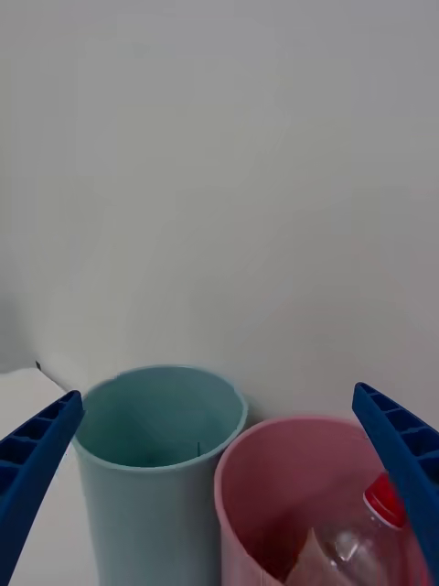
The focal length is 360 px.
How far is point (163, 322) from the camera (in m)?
0.48
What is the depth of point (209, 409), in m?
0.40
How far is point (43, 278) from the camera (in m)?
0.73
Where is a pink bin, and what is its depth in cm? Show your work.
Position in the image: (265, 495)
Opposite edges: (222, 550), (344, 420)
Span in the image = sqrt((344 - 222)**2 + (550 - 420)**2) = 178 px
Real span ~ 14.5 cm
Distance from the camera = focal length * real span / span in the image = 360 * 14.5 / 178 = 29.3 cm
